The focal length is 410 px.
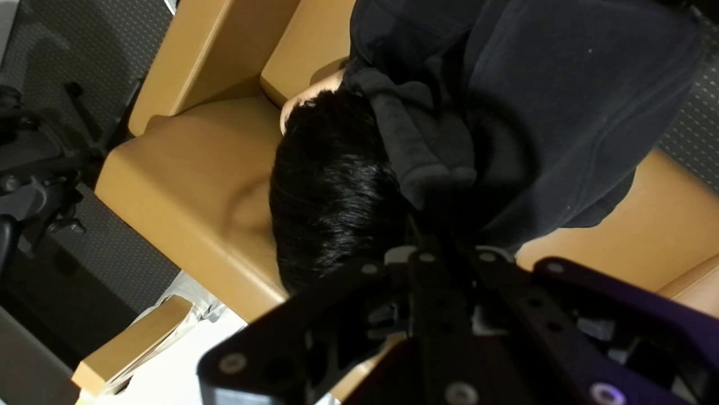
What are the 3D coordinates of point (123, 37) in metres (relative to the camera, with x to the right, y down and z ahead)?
(-0.968, -0.670, 1.673)

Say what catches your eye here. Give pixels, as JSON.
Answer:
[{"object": "pinched hood", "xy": [413, 140]}]

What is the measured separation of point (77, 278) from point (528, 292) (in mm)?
2654

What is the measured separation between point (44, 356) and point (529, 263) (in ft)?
8.569

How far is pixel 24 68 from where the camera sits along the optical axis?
1854 millimetres

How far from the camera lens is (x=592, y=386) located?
0.071 meters

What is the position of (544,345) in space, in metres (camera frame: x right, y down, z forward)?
(0.037, 0.029, 0.084)

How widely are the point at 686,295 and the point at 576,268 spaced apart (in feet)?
3.781

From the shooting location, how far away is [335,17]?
3.304ft

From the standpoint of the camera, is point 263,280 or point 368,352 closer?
point 368,352

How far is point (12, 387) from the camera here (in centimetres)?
213.2

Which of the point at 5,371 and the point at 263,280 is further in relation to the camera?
the point at 5,371

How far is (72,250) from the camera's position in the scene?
7.080 ft

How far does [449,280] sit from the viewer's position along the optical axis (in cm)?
11.3

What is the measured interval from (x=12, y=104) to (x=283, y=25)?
36.99 inches

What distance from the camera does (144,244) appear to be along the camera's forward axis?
2005 millimetres

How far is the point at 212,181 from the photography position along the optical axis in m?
0.876

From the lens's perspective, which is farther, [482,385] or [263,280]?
[263,280]
